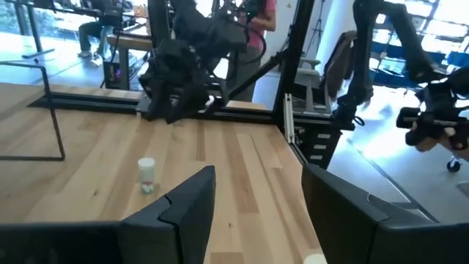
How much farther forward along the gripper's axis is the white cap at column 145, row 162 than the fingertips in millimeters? 257 mm.
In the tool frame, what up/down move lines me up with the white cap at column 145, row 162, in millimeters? 123 mm down.
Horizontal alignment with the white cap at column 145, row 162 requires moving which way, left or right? Left.
